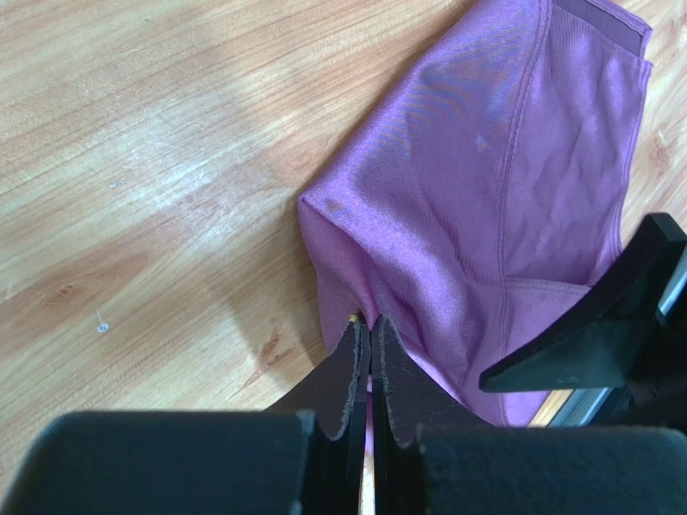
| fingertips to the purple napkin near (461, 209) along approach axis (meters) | 0.092 |
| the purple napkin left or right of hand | right |
